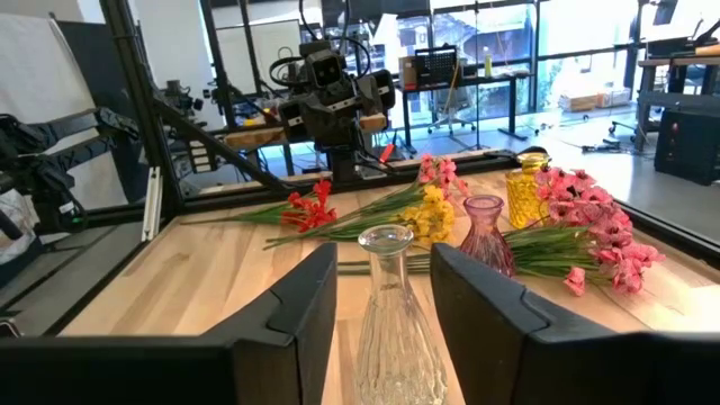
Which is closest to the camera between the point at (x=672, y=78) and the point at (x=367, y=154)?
From the camera's viewpoint, the closer of the point at (x=672, y=78) and the point at (x=367, y=154) is the point at (x=367, y=154).

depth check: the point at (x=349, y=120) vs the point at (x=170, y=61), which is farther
From the camera's viewpoint, the farther of the point at (x=349, y=120) and the point at (x=170, y=61) is the point at (x=170, y=61).

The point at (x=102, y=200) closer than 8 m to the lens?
yes

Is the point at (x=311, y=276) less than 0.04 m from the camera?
no

